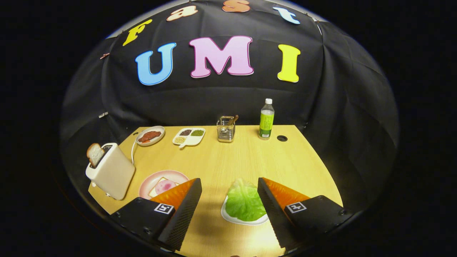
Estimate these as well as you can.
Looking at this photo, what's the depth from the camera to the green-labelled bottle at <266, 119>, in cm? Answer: About 49.4 centimeters.
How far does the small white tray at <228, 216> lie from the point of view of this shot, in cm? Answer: I'd say 22.0 centimeters.
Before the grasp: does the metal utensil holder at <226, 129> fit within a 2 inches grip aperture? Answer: no
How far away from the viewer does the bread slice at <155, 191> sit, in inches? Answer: I'd estimate 10.5 inches.
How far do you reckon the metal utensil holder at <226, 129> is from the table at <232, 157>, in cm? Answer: Around 14.9 centimeters.
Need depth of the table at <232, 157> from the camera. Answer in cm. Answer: Roughly 46.0 centimeters from the viewpoint.
